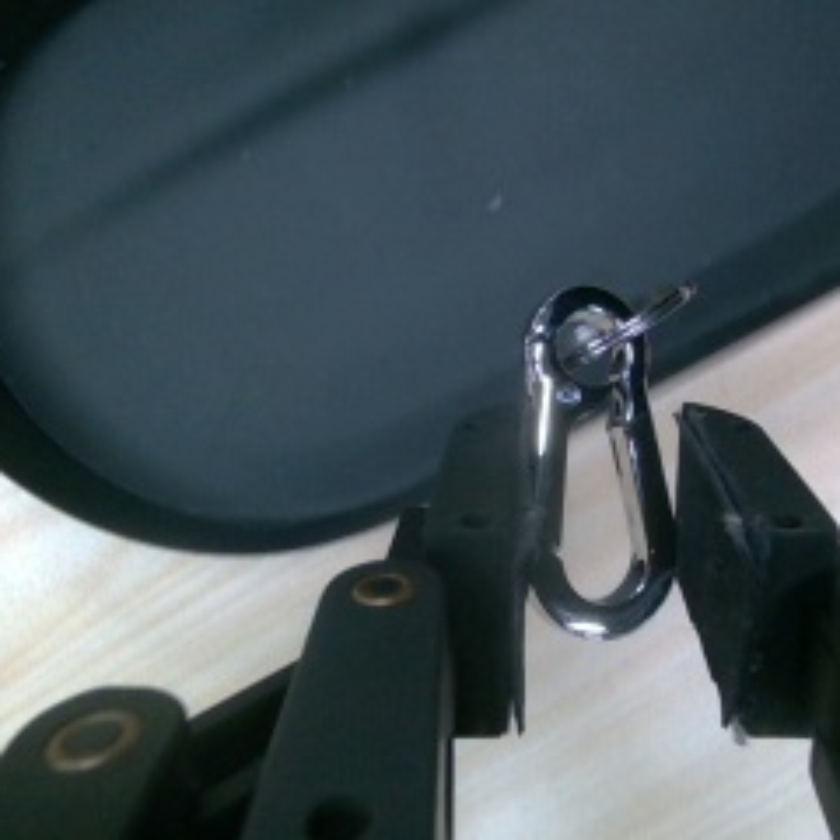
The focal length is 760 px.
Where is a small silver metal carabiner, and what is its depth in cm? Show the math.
Location: (582, 341)
Endpoints: (588, 634), (610, 295)
Size in the image = √((610 - 588)² + (634 - 295)²) = 340 px
True size ≈ 4.7 cm
Distance from the camera = focal length × true size / size in the image = 760 × 4.7 / 340 = 10.5 cm
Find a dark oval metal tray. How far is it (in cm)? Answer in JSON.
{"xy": [232, 211], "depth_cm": 19.5}
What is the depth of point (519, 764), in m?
0.216
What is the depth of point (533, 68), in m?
0.200
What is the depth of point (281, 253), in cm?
19.7
